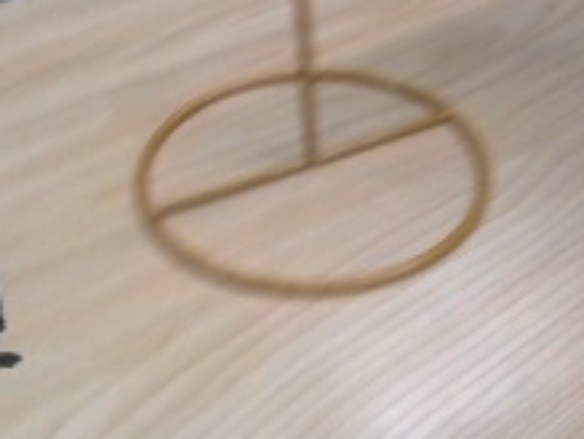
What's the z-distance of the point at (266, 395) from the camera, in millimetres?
It's 235mm away.

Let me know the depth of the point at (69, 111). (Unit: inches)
The camera is 14.5in from the point at (69, 111).

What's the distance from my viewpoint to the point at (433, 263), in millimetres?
Estimated at 275mm.

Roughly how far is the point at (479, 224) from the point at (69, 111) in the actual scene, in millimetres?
That's roughly 219mm.

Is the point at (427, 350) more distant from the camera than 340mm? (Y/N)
N.

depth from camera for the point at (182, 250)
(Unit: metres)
It's 0.282m away.

